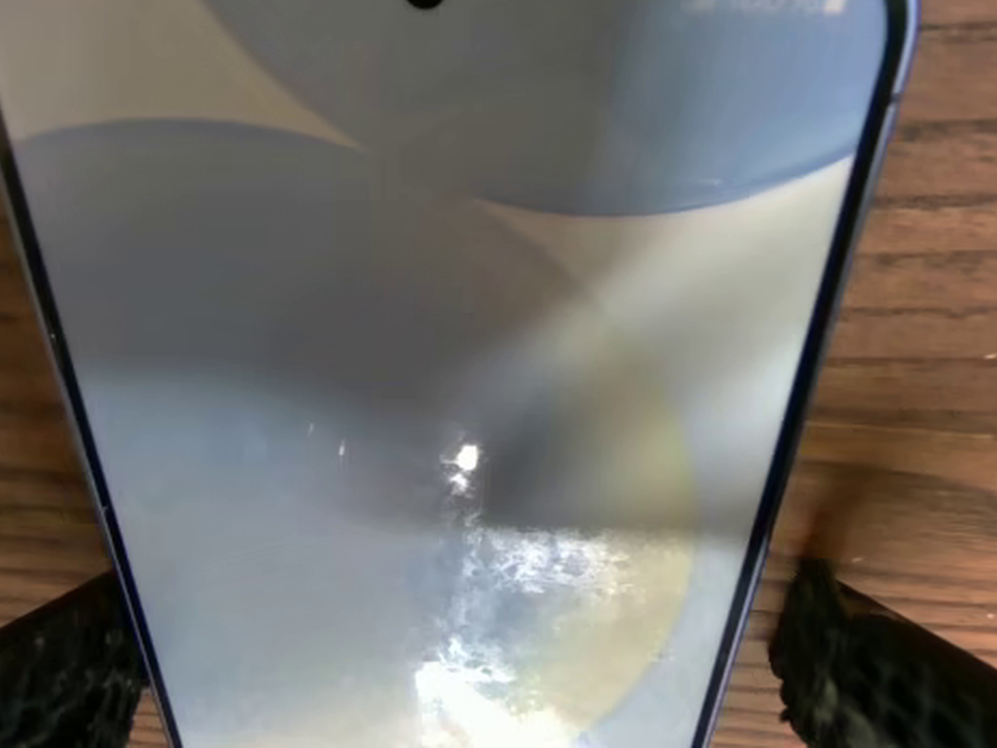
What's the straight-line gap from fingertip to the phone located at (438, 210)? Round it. Roughly 6 cm
